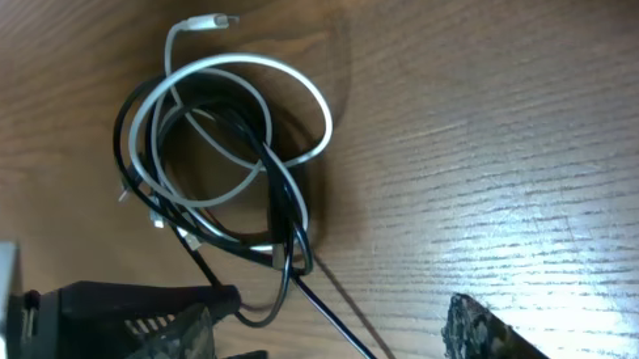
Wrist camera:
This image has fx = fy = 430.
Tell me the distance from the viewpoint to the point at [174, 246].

The point at [174, 246] sits about 32.5 cm away.

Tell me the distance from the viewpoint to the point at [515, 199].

The point at [515, 199] sits about 17.9 cm away.

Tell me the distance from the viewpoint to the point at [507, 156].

The point at [507, 156] sits about 17.6 cm away.

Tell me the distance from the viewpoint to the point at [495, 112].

The point at [495, 112] sits about 17.3 cm away.

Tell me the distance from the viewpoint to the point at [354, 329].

The point at [354, 329] sits about 25.2 cm away.

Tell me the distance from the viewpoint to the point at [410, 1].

The point at [410, 1] sits about 17.7 cm away.

